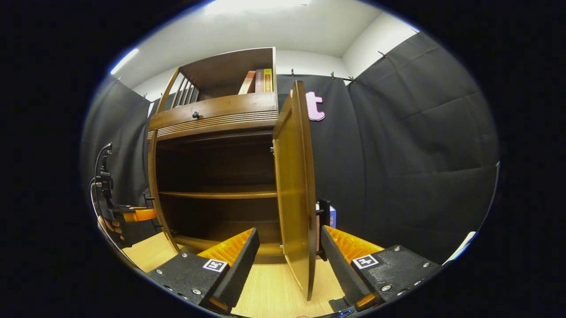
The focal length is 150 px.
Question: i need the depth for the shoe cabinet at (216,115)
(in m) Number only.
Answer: 0.436

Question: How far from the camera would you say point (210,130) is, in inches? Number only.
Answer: 16.8

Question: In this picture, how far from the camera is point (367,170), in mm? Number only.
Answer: 984

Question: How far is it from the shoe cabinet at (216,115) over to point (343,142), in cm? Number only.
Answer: 92.5

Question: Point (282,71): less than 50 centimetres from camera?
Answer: no

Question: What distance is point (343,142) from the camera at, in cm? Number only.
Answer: 103.4

